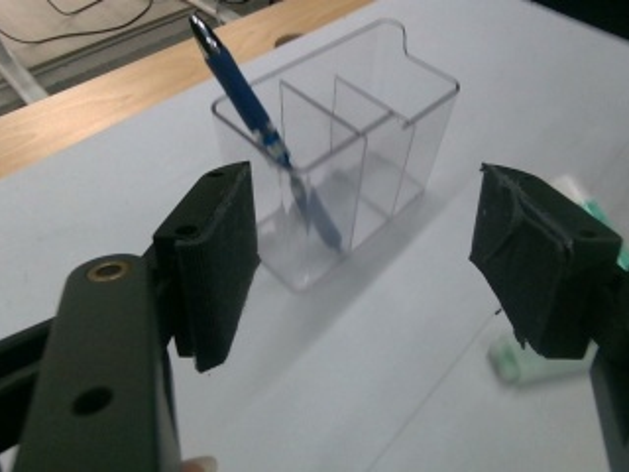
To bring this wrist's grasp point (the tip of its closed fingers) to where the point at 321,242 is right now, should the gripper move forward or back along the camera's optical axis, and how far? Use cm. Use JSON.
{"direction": "forward", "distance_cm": 12.2}

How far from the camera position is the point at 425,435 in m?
0.205

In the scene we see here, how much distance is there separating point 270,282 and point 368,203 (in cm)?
7.5

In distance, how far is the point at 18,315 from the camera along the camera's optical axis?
0.793 ft

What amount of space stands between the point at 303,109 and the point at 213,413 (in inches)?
6.21

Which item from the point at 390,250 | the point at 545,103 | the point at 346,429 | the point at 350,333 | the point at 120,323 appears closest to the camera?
the point at 120,323

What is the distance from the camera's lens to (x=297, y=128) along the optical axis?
0.745 feet

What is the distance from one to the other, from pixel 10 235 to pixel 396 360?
0.809 feet

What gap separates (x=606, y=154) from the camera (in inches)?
13.07

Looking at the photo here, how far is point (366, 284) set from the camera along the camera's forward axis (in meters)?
0.257

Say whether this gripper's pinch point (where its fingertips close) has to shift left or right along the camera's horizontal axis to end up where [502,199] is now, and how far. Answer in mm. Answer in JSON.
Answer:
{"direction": "right", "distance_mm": 34}

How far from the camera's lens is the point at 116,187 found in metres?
0.300

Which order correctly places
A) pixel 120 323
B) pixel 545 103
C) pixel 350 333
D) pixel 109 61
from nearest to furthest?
pixel 120 323 < pixel 350 333 < pixel 545 103 < pixel 109 61

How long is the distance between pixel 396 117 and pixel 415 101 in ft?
0.238

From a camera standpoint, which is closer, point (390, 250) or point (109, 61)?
point (390, 250)

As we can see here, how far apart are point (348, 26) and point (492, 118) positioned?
0.186m

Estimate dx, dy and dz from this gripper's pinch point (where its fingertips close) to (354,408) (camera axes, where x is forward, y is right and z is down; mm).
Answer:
(106, 10, 91)

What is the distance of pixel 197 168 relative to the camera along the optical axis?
31.3 centimetres

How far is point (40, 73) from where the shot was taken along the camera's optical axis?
4.749 feet

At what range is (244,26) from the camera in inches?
18.58

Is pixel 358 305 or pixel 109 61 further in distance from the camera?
pixel 109 61

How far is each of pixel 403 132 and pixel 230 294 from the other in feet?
0.492

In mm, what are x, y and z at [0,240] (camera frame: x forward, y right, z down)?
(271, -192, 3)

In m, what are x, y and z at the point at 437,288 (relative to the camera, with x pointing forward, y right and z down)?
(0.255, 0.075, 0.032)

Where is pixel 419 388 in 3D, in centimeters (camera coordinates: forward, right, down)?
(21.9, 5.5, 7.9)

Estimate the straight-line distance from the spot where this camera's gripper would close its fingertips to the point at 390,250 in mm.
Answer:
169

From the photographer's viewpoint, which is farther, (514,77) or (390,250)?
(514,77)
